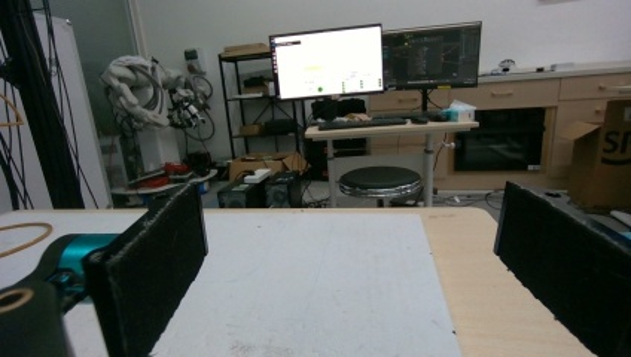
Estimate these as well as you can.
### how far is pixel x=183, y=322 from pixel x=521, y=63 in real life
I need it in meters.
3.231 m

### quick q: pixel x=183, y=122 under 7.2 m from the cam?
yep

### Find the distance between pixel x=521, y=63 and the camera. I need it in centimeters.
269.8 cm, roughly.

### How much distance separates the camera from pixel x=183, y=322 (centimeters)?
The depth is 28.5 cm.

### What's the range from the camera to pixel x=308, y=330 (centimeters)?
Pixel x=308, y=330 sits about 26.4 cm away.

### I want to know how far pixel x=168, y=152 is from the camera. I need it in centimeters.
Somewhere near 309.0 cm.

